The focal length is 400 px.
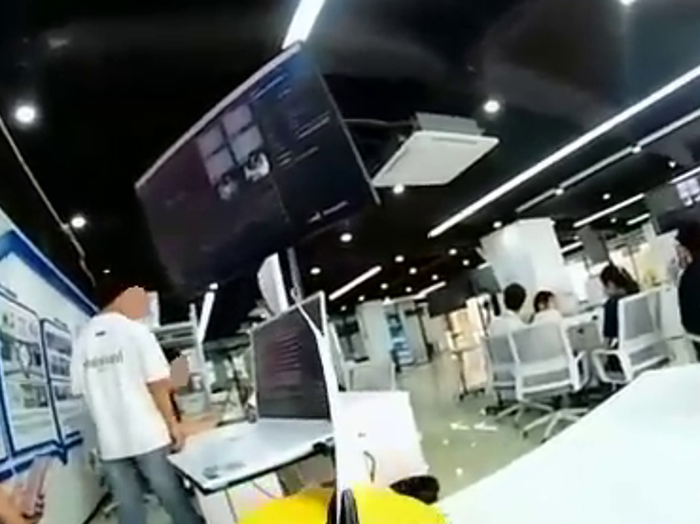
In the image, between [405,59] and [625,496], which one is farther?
[405,59]

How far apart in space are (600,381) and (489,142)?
2.160m

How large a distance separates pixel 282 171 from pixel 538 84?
10.866ft

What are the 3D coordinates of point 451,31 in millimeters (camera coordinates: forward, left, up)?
(2431, -715, 1658)

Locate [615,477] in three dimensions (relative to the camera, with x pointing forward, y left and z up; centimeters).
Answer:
(40.5, -37.9, -28.7)

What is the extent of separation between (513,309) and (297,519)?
11.420 feet

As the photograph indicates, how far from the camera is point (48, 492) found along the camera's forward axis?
181.4cm

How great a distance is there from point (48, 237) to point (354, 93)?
3169mm

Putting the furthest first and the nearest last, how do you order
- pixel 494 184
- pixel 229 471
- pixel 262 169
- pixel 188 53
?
pixel 494 184, pixel 188 53, pixel 262 169, pixel 229 471

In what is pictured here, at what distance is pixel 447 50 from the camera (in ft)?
8.565

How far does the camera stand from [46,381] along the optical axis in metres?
2.455

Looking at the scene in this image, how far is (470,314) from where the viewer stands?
5.043m

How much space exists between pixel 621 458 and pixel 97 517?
12.706ft

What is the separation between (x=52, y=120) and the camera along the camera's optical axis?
2.188 m

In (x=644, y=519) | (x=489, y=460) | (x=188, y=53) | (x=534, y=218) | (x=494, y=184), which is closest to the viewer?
(x=644, y=519)

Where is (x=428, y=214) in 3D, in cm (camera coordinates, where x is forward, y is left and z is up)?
(535.8, -106.7, 65.7)

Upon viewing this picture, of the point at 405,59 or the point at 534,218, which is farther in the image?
the point at 534,218

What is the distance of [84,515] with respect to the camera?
2290 mm

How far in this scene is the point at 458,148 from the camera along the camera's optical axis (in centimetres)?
325.7

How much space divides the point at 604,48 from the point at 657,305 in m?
2.193

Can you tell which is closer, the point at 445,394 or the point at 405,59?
the point at 405,59

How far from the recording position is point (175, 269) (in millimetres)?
929

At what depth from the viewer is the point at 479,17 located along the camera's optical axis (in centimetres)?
231.5
